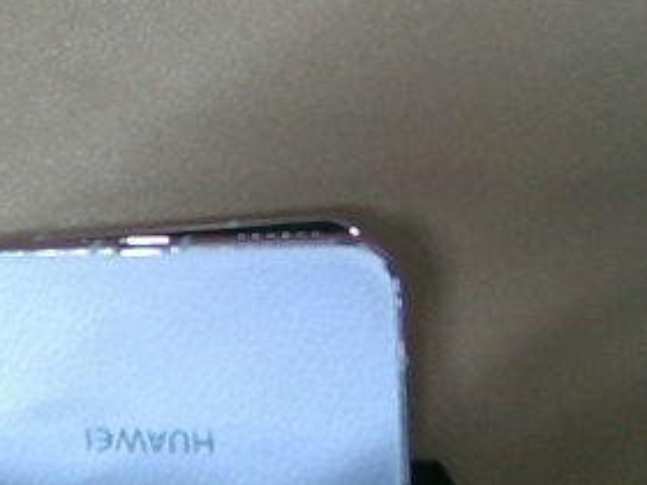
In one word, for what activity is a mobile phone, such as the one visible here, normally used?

Communication

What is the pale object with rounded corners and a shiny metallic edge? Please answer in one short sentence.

It is a Huawei mobile phone.

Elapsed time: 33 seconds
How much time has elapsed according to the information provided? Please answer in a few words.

33 seconds

Distance from the phone seen at x=165, y=458 to the surface at x=114, y=421?

0.010 m

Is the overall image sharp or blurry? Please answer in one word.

Blurry

